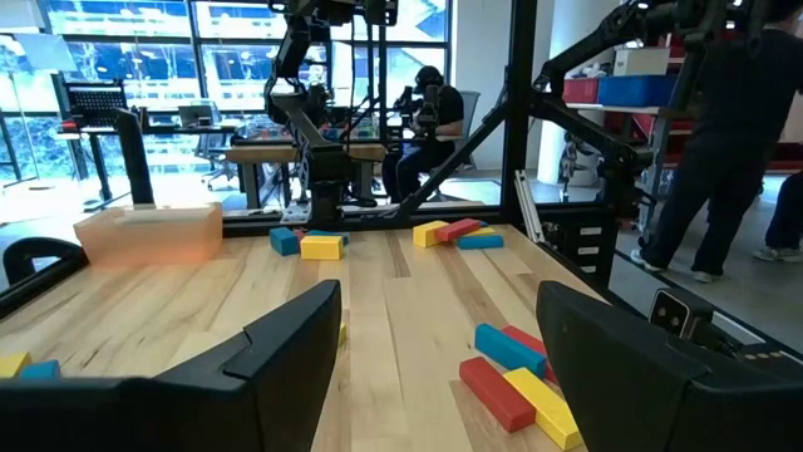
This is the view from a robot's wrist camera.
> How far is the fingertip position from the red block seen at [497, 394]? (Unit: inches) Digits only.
9.9
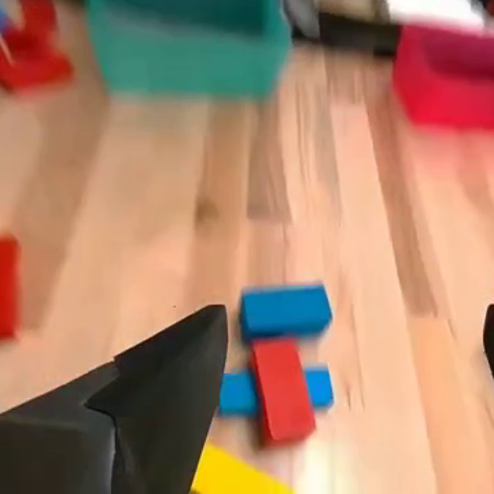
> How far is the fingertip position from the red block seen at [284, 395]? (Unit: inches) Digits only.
7.4
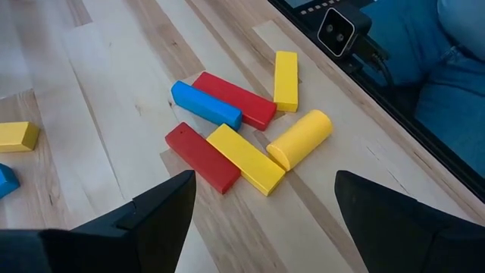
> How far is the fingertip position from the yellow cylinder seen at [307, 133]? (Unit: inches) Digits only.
4.8
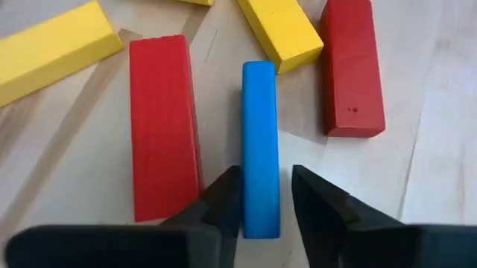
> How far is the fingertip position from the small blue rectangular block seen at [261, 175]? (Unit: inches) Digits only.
0.6
